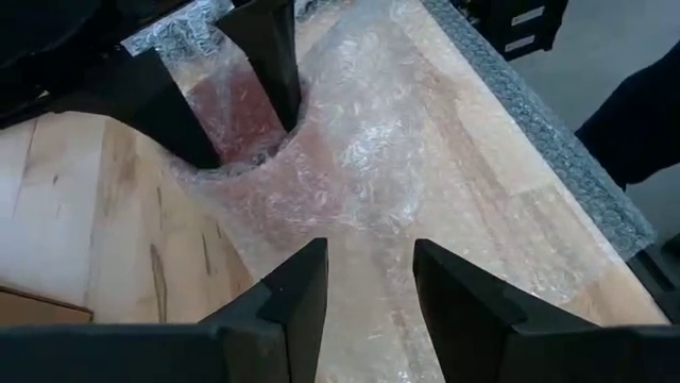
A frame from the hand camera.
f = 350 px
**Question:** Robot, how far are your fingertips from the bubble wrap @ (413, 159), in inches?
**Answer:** 7.3

